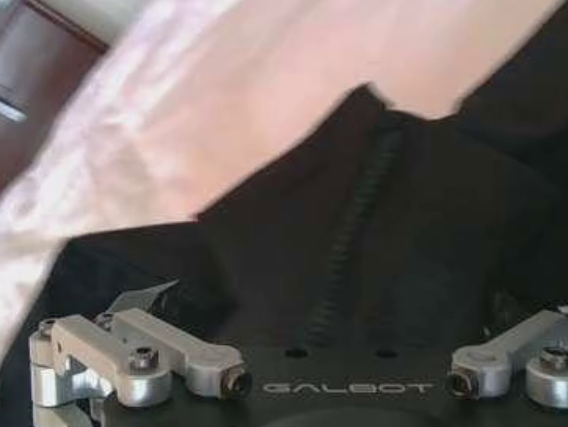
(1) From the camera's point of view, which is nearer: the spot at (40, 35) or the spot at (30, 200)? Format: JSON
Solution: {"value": "spot at (30, 200)"}
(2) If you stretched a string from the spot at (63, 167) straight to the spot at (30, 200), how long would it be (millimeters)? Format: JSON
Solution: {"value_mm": 159}
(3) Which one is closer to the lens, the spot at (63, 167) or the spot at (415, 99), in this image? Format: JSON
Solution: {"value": "spot at (415, 99)"}
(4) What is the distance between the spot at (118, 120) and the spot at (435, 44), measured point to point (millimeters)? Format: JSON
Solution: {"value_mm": 718}
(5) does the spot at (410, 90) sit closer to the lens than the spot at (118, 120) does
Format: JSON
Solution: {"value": true}
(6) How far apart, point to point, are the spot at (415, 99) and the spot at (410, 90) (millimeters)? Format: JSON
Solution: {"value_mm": 10}
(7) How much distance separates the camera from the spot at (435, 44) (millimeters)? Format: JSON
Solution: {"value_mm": 381}
